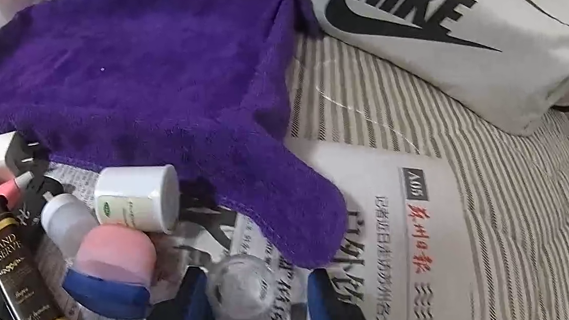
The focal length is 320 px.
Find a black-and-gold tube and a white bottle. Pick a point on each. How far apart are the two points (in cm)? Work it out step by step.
Black-and-gold tube: pixel (21, 273), depth ≈ 10.5 cm
White bottle: pixel (138, 197), depth ≈ 11.9 cm
Difference in the image plane ≈ 6.4 cm
Depth difference = 11.9 - 10.5 = 1.4 cm
Total distance = sqrt(difference in the image plane^2 + depth difference^2) = sqrt(6.4^2 + 1.4^2) = 6.6 cm
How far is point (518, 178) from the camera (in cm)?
17.3
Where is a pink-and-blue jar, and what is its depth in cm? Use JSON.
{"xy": [113, 263], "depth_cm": 11.1}
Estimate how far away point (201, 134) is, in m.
0.126
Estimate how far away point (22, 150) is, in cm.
14.8
